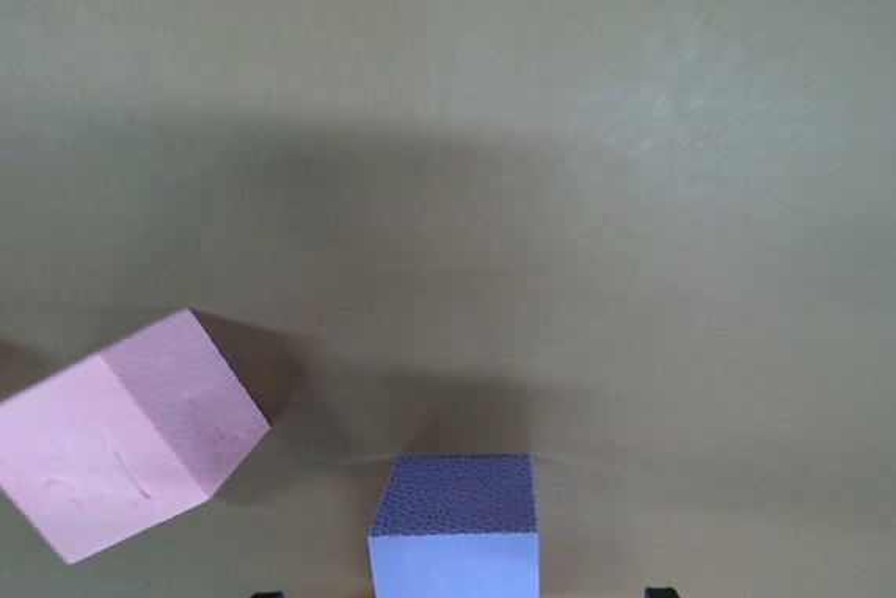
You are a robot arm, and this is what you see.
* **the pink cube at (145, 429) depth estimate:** 198 millimetres
